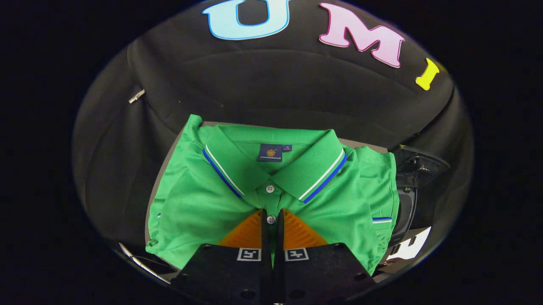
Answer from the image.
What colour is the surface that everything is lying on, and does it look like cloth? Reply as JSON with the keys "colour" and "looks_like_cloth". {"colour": "black", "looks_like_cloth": true}
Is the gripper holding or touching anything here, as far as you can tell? Its jaws are over the front of the green shirt, but it isn't clear whether they are touching or gripping it.
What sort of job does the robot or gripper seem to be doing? Probably folding or handling a shirt
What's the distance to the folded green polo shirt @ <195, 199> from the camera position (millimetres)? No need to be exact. 145
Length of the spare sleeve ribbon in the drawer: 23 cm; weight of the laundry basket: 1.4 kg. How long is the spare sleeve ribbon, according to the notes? 23 cm
